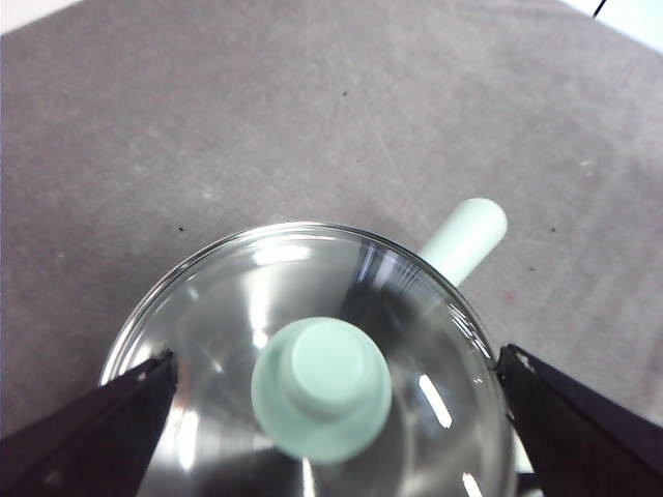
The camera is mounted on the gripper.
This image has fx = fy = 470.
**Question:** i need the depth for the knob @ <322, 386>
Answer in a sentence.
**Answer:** The knob @ <322, 386> sits about 14.7cm away.

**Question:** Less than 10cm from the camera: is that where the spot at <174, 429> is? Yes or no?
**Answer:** no

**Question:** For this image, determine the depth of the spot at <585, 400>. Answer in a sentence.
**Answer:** It's roughly 9.0cm from the lens.

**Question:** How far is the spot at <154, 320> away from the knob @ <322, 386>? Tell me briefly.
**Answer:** About 7.9cm.

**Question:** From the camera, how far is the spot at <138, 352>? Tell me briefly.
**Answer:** About 17.9cm.

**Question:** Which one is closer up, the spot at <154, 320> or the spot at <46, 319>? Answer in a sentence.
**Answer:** The spot at <154, 320> is in front.

